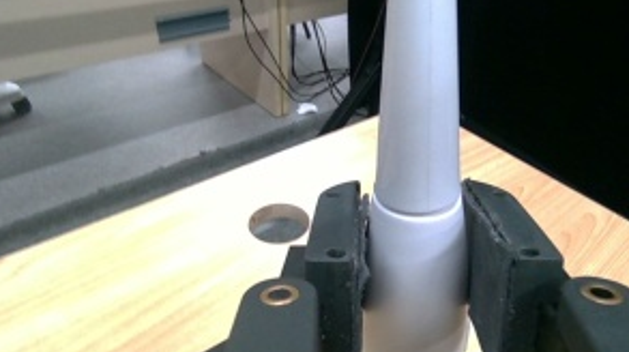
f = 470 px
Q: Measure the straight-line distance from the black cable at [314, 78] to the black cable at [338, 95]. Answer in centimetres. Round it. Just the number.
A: 13
